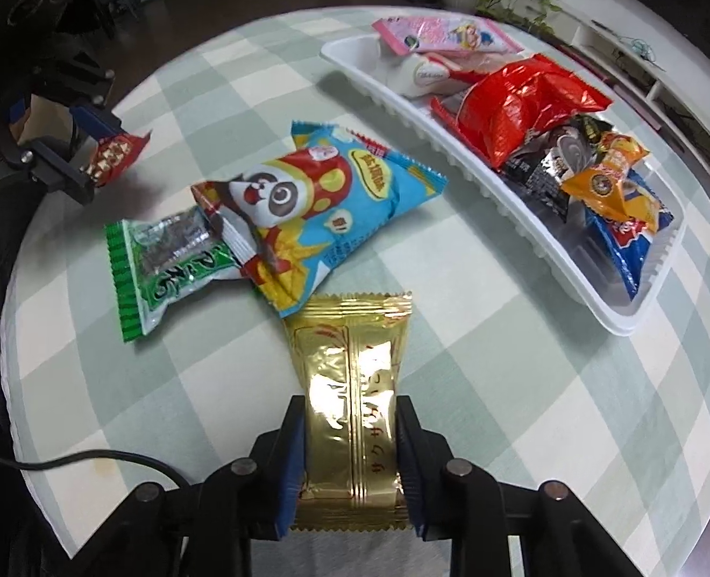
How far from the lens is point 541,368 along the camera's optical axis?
0.449ft

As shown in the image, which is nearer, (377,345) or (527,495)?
(527,495)

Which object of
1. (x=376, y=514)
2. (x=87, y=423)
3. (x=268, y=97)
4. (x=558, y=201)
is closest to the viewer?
(x=376, y=514)

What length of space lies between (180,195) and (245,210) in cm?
8.6

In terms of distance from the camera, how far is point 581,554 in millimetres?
39

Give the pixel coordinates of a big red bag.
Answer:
(520, 105)

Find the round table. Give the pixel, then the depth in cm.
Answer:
[537, 369], 13.7 cm

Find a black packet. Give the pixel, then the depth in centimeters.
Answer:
(547, 170), 16.1 centimeters

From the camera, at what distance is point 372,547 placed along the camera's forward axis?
0.102 metres

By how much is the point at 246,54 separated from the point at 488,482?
375 mm

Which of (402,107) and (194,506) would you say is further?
(402,107)

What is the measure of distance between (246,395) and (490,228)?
0.491 ft

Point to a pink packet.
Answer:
[451,35]

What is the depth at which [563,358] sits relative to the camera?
13.9 cm

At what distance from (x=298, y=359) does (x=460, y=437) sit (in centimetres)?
7.5

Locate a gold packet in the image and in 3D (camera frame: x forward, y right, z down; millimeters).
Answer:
(354, 380), at (104, 0, 30)

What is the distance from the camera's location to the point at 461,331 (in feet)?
0.471

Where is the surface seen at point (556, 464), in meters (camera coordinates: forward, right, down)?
(0.117, 0.096, 0.079)

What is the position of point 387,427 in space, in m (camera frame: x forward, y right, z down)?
(0.097, 0.010, 0.044)

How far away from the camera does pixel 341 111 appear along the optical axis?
0.210m

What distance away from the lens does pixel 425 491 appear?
0.217ft

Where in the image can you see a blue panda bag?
[327, 218]

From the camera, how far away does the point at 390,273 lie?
154 millimetres
